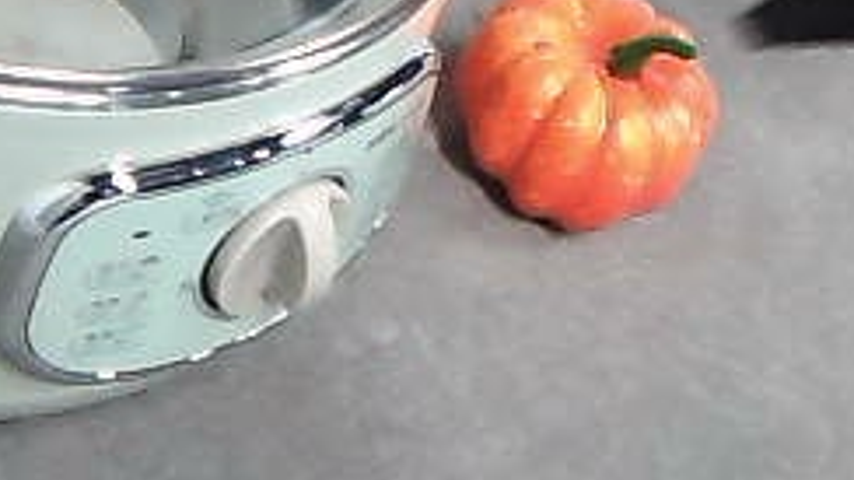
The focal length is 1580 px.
the orange pumpkin at pixel <586, 92> width, estimated: 8.0 cm
the orange pumpkin at pixel <586, 92> camera range: 48.7 cm
